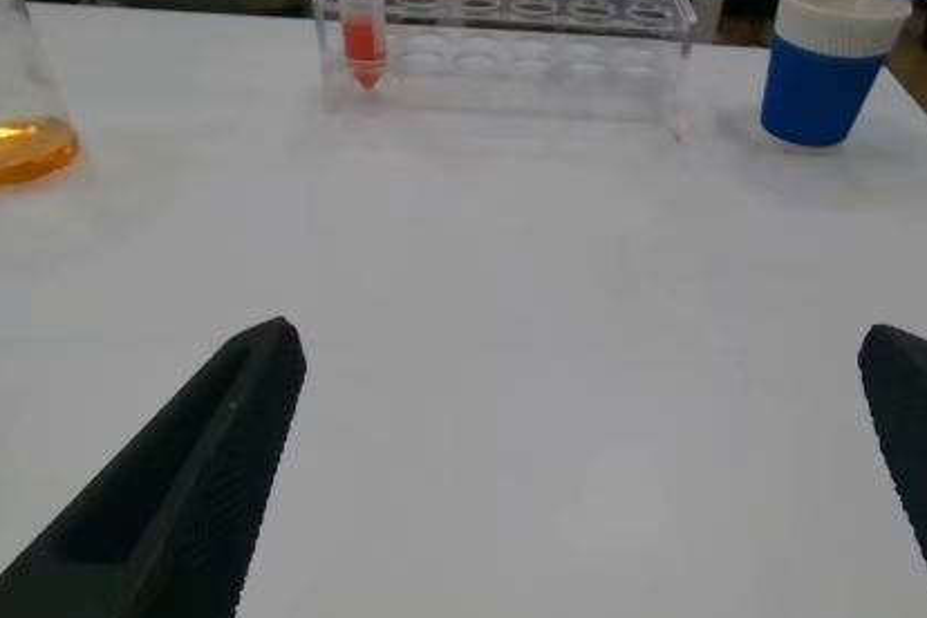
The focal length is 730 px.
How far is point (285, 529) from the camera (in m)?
0.26
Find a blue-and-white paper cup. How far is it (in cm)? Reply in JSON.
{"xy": [838, 14], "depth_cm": 41.7}
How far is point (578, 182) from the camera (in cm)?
44.5
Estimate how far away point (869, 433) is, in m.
0.31
